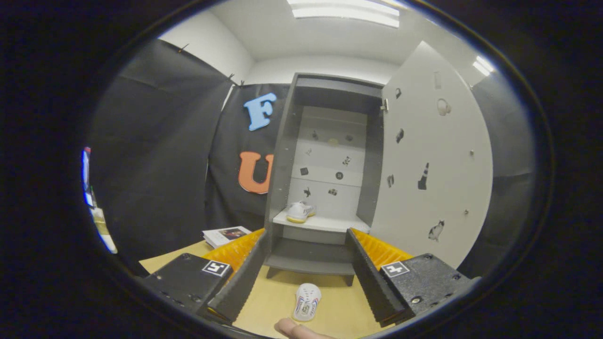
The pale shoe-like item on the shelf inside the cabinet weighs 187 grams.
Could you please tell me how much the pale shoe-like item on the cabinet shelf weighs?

It weighs 187 grams.

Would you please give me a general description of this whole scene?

A gripper with two jaws faces a tall grey cabinet whose door is open, with a white shoe-like item on a shelf inside. Another white item and a fingertip are visible on the light wooden surface in front, and a booklet lies to the left. Dark curtains surround the area, with colourful letters hanging on the left.

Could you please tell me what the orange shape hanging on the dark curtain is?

It is a large orange letter U.

Which sits closer to the camera, the booklet at (225,235) or the white shelf at (325,223), in this frame? Tell me briefly.

The white shelf is the nearer one.

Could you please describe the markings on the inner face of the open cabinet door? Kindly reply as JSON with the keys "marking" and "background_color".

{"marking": "scattered small dark sticker-like designs", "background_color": "white"}

I'm wondering how far the booklet at (225,235) is from the grey shoe cabinet at (330,155). Tell me briefly.

About 73.6 cm.

